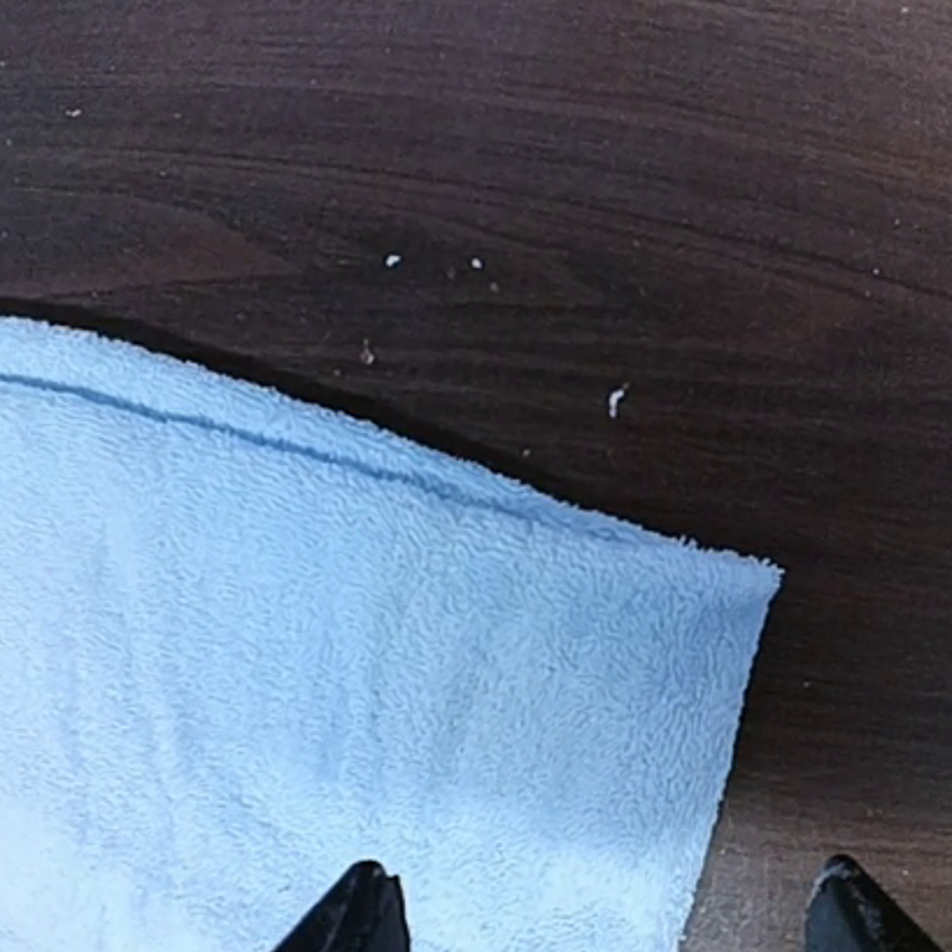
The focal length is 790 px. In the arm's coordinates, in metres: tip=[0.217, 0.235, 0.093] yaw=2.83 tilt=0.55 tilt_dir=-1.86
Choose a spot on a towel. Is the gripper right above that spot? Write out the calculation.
Towel: pixel (194, 645)
Going straight down, the gripper lands at: (608, 775)
Offset right in the picture ≈ -0.097 m
Offset up in the picture ≈ 0.028 m
Picture right, in the arm's axes = (cos(yaw), sin(yaw)) = (cos(2.83), sin(2.83)) = (-0.952, 0.307)
Picture up, in the arm's axes = (-sin(yaw), cos(yaw)) = (-0.307, -0.952)
Move = offset right × picture right + offset up × picture up = -0.097 × (-0.952, 0.307) + 0.028 × (-0.307, -0.952) = (0.084, -0.056) m
Target = tip + move = (0.217, 0.235) + (0.084, -0.056) = (0.301, 0.179) m
Distance to move = √(0.084² + (-0.056)²) = 0.101 m
Lined up (within 0.02 m)? 0.101 ≥ 0.02, so no
